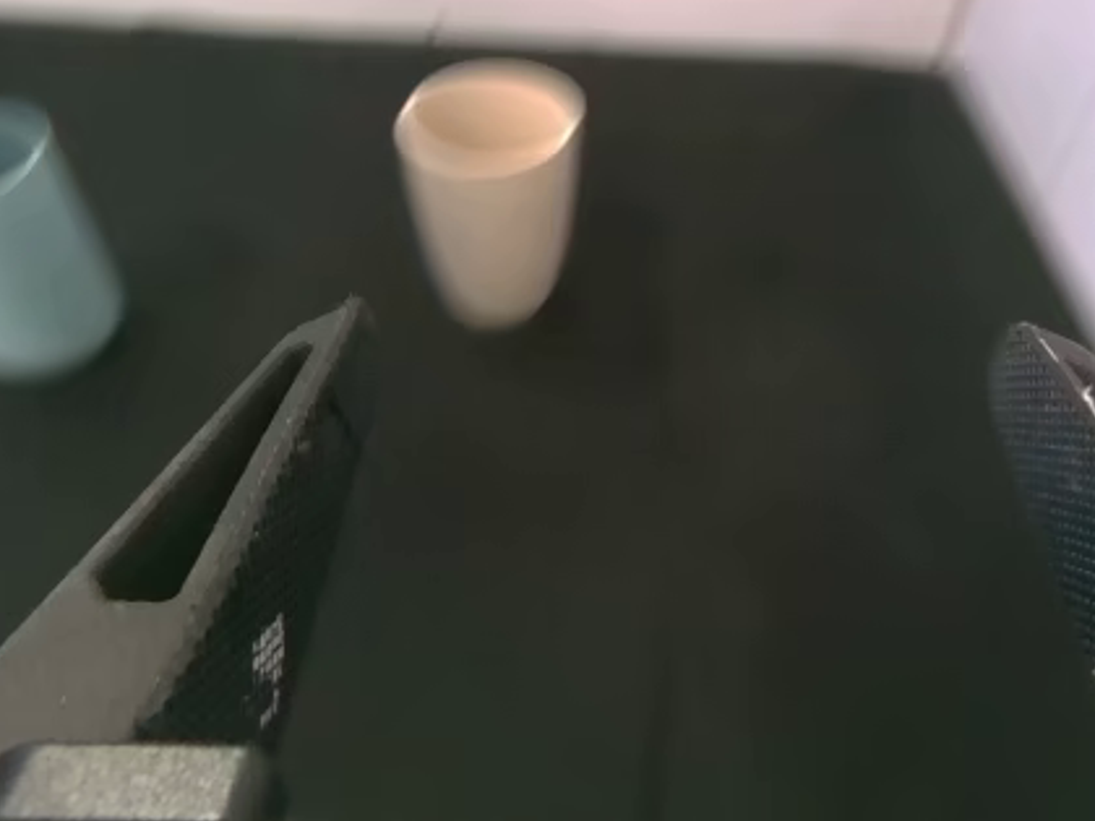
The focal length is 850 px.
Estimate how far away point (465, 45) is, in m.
0.62
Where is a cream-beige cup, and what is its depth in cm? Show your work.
Position in the image: (488, 126)
Opposite edges: (404, 184), (573, 202)
Span in pixels = √((573 - 404)² + (202 - 184)²) = 170 px
True span ≈ 7.7 cm
Depth = focal length · true span / span in pixels = 850 · 7.7 / 170 = 38.5 cm
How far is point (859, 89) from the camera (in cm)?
62.2
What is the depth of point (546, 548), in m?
0.36
